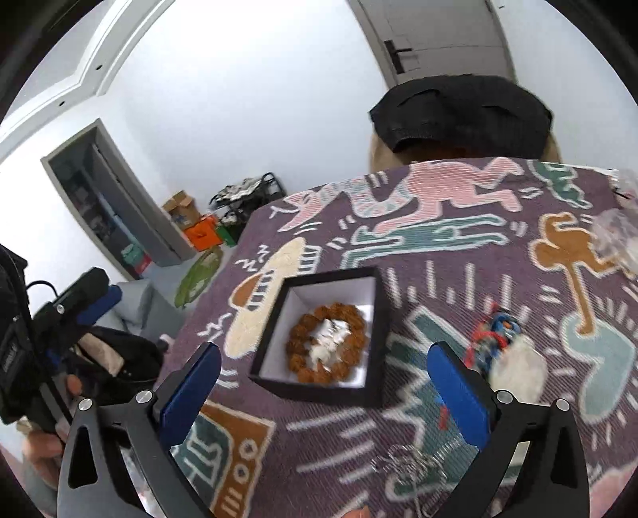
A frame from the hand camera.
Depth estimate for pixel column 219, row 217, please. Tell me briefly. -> It's roughly 204.9 cm from the lens.
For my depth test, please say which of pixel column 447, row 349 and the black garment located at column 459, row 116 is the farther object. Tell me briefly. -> Probably the black garment located at column 459, row 116.
